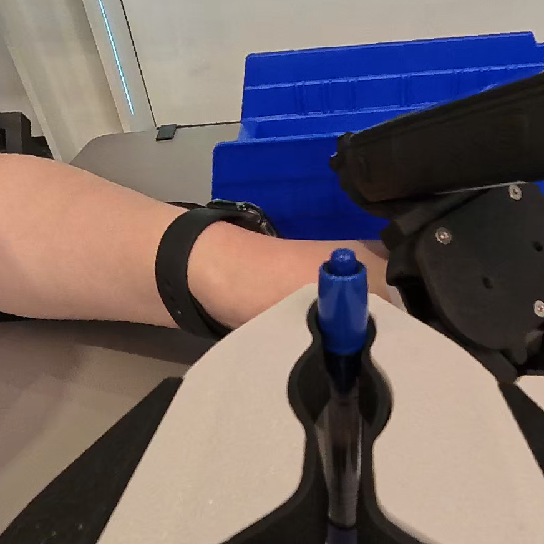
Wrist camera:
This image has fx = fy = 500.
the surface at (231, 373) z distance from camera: 10cm
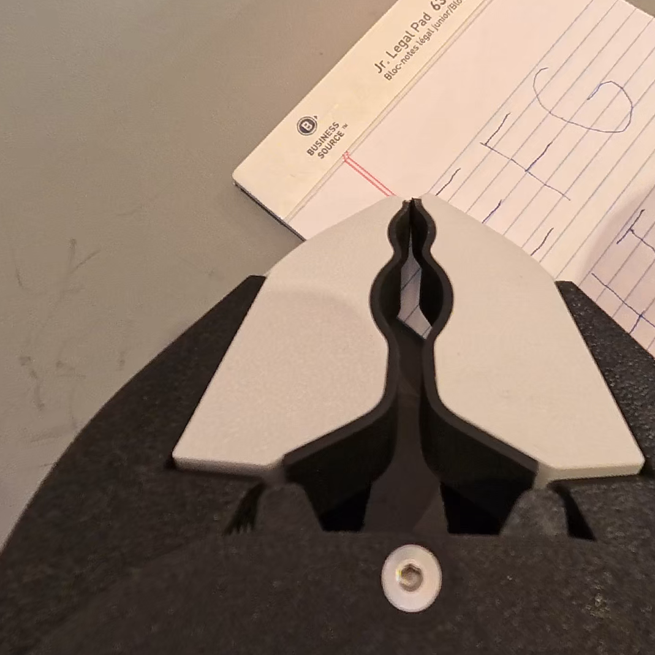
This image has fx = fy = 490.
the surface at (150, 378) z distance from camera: 8cm
